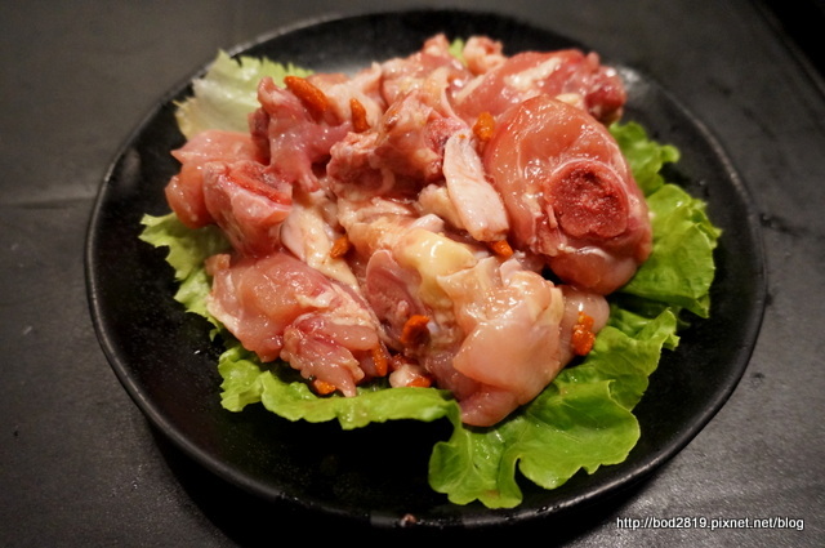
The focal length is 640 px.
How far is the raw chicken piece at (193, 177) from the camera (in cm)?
23.0
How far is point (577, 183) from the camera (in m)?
0.195
